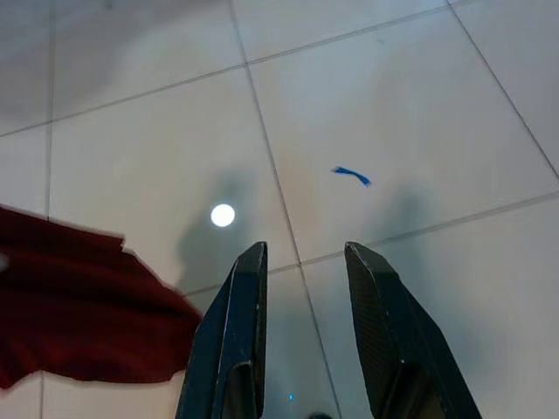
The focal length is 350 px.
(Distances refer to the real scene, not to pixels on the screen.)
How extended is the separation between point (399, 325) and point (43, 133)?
1.184m

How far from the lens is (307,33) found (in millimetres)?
999

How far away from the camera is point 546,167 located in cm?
78.9

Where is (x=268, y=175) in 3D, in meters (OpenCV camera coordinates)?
(-0.023, -0.076, 0.864)

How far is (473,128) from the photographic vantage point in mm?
833

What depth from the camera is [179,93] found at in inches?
38.81

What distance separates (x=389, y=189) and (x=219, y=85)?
53.5cm

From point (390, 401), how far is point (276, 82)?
3.127ft

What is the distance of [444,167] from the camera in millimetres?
816

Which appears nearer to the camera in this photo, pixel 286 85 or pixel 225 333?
pixel 225 333

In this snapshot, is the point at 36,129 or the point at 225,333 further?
the point at 36,129

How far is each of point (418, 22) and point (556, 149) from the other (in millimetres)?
472

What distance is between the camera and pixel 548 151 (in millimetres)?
796

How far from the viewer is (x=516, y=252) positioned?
0.756m

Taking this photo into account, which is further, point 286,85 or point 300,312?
point 286,85

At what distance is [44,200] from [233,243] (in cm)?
51.7

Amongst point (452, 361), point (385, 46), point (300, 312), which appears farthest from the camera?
point (385, 46)

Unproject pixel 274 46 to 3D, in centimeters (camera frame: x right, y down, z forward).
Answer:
(-0.9, -45.0, 100.0)

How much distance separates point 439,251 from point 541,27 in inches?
25.22

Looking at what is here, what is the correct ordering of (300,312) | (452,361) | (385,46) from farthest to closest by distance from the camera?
(385,46) → (300,312) → (452,361)

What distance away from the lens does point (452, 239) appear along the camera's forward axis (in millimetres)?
774

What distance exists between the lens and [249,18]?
1.057 metres

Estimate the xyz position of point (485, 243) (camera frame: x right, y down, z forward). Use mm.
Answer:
(448, 79, 767)
